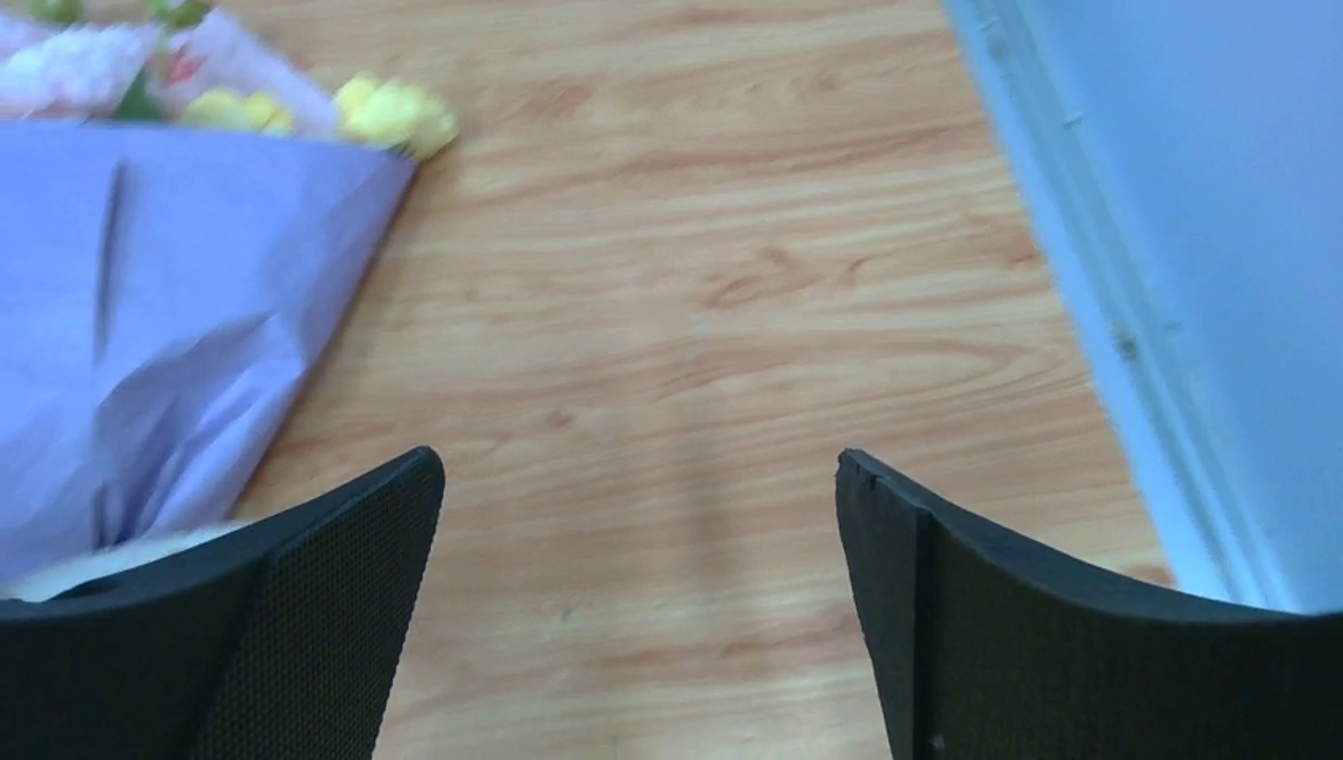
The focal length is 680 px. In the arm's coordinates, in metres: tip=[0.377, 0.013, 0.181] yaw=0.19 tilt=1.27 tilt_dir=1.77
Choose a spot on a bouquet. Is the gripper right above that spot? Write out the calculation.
Bouquet: at (208, 178)
Spot straight below the gripper: (656, 566)
Gap right in the image ≈ -0.186 m
Gap up in the image ≈ 0.145 m
Image right, in the arm's axes = (cos(yaw), sin(yaw)) = (cos(0.19), sin(0.19)) = (0.982, 0.189)
Image up, in the arm's axes = (-sin(yaw), cos(yaw)) = (-0.189, 0.982)
Move = gap right × image right + gap up × image up = -0.186 × (0.982, 0.189) + 0.145 × (-0.189, 0.982) = (-0.210, 0.107) m
New position = tip + move = (0.377, 0.013) + (-0.210, 0.107) = (0.167, 0.120) m
Length of the move = √((-0.210)² + 0.107²) = 0.236 m
Lined up (within 0.02 m)? 0.236 ≥ 0.02, so no
